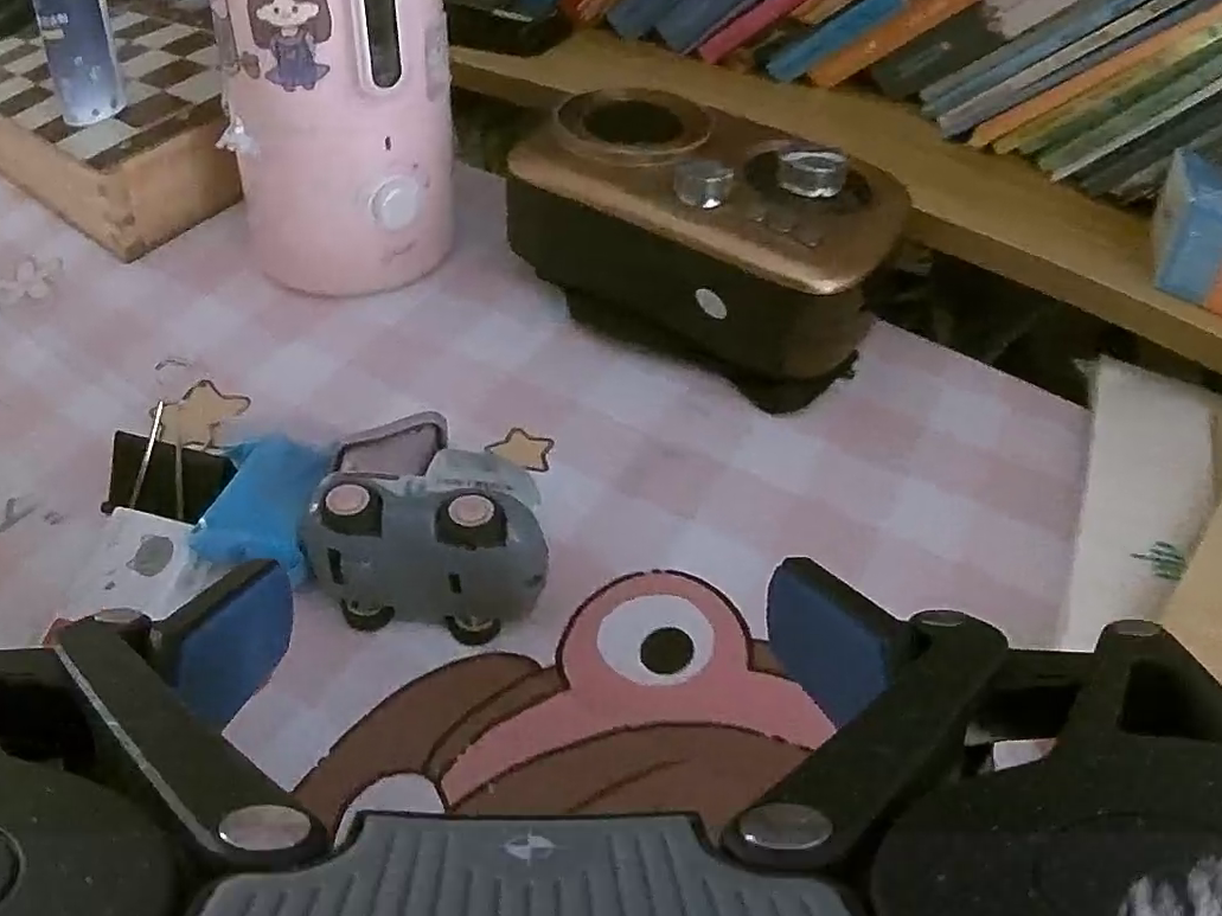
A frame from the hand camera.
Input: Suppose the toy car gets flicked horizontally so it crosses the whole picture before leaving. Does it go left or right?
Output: right
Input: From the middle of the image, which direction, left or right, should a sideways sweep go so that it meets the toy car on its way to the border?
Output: left
